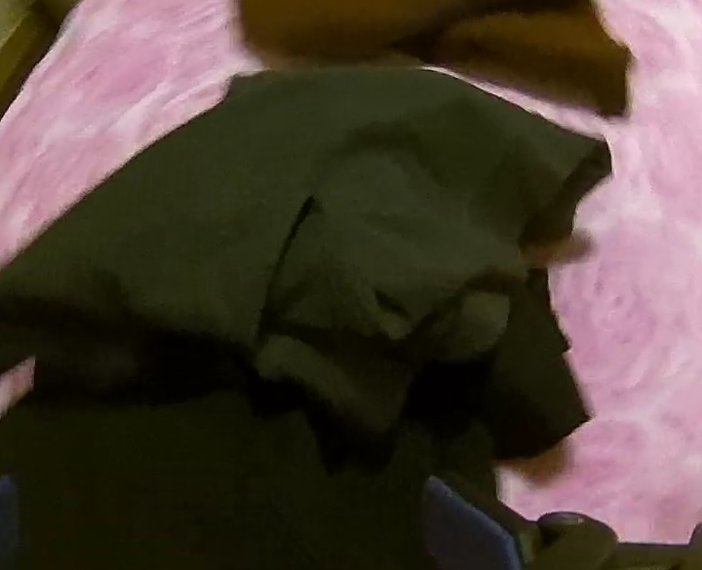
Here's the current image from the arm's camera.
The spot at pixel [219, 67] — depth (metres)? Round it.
0.61
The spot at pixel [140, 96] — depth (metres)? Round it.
0.62
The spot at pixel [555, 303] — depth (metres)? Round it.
0.43
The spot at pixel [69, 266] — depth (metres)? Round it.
0.28
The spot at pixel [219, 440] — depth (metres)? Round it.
0.28
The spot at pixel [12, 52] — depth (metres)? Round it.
1.66
